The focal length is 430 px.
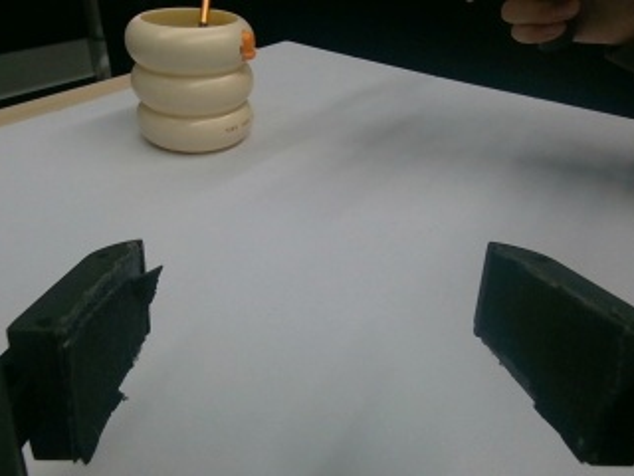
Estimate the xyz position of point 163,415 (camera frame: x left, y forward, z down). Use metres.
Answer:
(0.067, 0.180, 0.077)

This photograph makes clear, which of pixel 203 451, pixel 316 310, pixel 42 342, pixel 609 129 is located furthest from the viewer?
pixel 609 129

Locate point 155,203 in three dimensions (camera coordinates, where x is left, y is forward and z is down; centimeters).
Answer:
(11.7, 30.1, -2.5)

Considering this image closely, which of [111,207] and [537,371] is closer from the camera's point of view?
[537,371]

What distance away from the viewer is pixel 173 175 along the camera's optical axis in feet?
1.092

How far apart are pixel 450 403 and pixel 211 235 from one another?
0.562ft

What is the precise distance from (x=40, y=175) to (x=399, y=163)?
0.296 meters

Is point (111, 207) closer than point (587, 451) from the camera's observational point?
No

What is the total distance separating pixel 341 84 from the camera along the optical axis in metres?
0.539

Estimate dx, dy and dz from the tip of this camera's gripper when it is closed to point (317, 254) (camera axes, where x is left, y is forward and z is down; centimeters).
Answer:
(-0.1, 16.4, 0.3)

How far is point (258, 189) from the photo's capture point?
0.331m

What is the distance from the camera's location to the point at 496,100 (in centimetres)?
54.5

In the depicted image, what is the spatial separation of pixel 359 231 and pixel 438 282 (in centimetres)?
6.4

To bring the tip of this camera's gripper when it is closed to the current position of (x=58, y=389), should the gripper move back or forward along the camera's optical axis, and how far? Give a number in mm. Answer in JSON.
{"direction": "back", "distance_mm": 53}

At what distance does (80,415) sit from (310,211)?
257mm

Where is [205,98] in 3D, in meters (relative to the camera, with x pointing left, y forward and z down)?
(0.088, 0.331, -0.110)

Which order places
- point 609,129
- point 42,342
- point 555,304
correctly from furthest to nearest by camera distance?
1. point 609,129
2. point 555,304
3. point 42,342

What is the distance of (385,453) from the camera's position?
18.2cm

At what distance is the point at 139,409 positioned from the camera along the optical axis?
18.1 cm

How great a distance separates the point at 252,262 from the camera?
0.264m

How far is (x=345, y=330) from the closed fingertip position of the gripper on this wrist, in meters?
0.126

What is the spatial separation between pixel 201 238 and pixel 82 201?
0.319ft

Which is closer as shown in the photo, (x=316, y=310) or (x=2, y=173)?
(x=316, y=310)

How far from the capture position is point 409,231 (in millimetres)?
310

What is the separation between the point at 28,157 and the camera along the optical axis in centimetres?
33.0

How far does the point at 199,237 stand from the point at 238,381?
11.2 centimetres

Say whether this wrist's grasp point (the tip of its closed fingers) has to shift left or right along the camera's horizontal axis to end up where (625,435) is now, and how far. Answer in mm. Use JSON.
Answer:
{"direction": "right", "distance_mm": 53}
